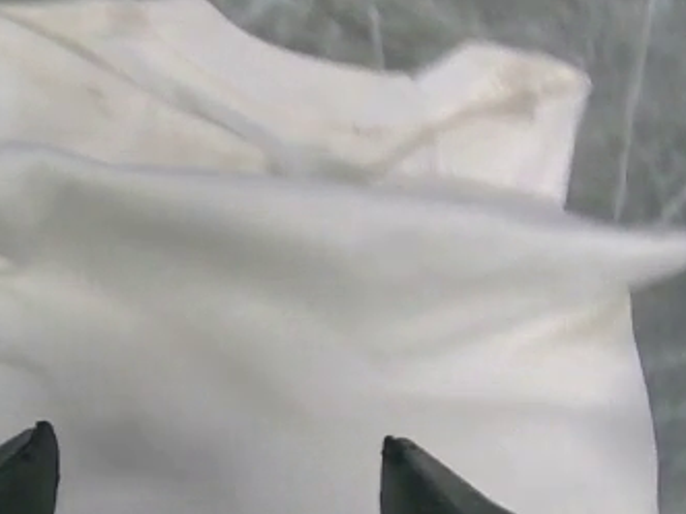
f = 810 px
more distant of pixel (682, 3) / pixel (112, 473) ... pixel (682, 3)
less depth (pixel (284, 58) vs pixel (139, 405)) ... pixel (139, 405)
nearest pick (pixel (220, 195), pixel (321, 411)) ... pixel (220, 195)
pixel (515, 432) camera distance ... 32cm
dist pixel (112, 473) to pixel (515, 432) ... 16cm
